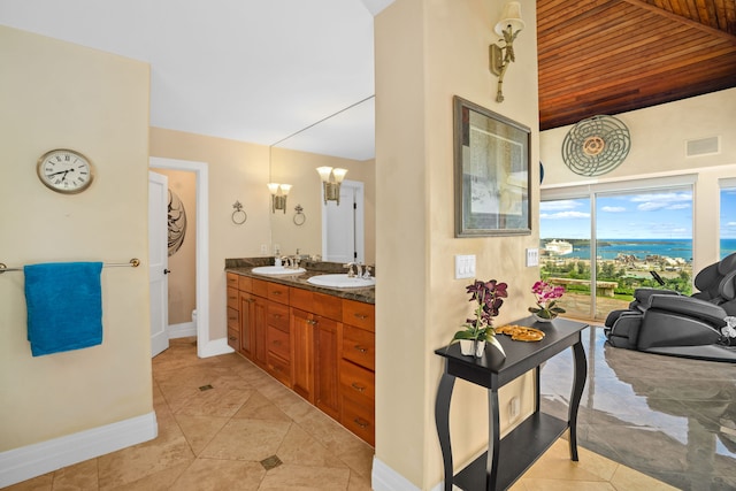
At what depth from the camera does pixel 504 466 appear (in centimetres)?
160

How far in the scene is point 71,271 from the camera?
6.32 ft

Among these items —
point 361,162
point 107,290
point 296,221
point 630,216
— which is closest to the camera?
point 107,290

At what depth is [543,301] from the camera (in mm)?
1937

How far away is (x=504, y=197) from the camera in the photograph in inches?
73.9

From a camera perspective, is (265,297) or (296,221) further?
(296,221)

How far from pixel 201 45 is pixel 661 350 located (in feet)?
16.9

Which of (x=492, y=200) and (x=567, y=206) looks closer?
(x=492, y=200)

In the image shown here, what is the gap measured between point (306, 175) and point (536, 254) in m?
2.40

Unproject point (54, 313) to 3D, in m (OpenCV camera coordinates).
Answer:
(-1.74, 0.38, 1.87)

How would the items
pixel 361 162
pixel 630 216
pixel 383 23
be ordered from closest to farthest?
pixel 383 23
pixel 361 162
pixel 630 216

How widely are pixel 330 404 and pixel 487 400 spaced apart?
1.02 metres

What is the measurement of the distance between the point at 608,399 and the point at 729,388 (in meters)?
1.13

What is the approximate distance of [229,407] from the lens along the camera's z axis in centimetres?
258

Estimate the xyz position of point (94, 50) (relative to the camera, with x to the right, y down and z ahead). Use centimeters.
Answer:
(-166, -119, 205)

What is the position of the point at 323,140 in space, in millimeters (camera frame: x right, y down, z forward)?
(-439, -1038, 3342)

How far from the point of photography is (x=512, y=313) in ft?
6.55

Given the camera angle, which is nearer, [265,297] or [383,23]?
[383,23]

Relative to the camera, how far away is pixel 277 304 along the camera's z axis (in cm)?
284

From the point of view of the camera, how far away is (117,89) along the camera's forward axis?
2129 mm

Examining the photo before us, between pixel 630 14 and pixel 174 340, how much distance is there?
5.94 m

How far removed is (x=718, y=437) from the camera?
83.4 inches

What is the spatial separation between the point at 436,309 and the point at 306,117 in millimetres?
2483
